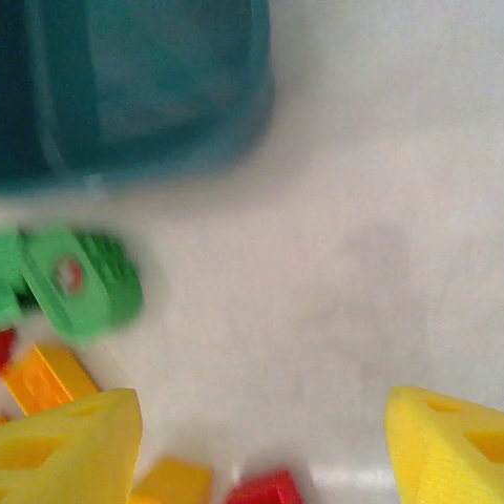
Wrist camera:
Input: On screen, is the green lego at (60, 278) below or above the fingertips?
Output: above
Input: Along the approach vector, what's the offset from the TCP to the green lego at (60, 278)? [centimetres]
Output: 11.2
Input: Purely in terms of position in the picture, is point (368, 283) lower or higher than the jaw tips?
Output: higher
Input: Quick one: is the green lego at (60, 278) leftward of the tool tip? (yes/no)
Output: yes
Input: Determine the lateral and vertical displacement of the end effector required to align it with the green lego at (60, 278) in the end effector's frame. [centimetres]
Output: left by 10.0 / down by 3.0
